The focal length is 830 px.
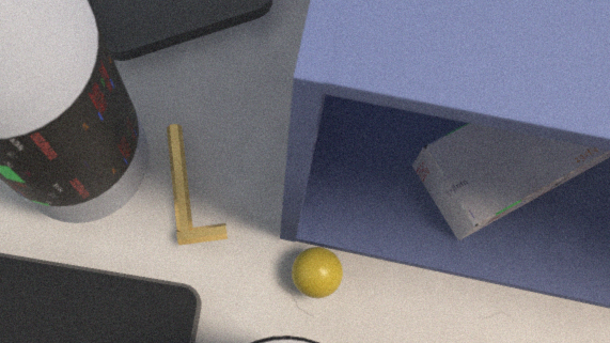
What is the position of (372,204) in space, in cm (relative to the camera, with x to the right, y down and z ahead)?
(3.6, 1.8, 45.2)

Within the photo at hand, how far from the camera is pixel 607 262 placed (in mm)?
450

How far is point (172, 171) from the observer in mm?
455

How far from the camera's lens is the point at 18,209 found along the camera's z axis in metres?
0.451

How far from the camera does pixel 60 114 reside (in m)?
0.310

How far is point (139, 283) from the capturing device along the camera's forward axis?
435mm

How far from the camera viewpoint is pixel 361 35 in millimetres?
235

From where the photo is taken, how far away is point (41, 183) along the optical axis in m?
0.369

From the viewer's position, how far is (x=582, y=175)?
46.2 centimetres

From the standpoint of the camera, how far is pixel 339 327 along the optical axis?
0.442 metres
